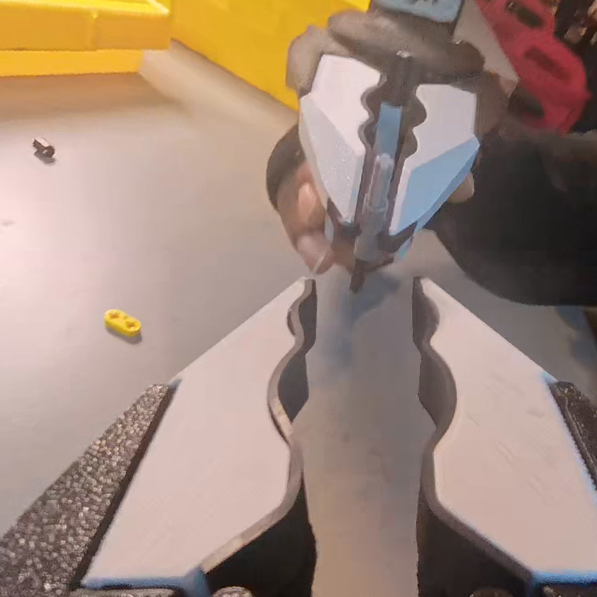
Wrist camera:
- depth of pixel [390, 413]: 236mm
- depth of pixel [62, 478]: 83mm
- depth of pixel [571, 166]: 331mm
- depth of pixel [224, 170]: 359mm
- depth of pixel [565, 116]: 941mm
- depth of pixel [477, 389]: 89mm
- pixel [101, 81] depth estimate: 397mm
